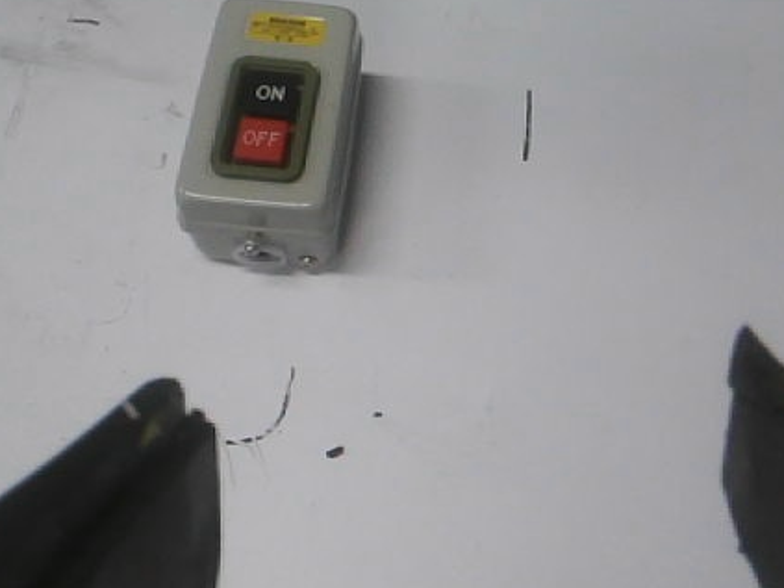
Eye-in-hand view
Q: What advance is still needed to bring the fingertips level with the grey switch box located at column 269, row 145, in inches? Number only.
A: 8.4
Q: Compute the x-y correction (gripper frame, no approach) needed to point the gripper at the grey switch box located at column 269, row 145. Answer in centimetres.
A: left 6.8, down 3.0
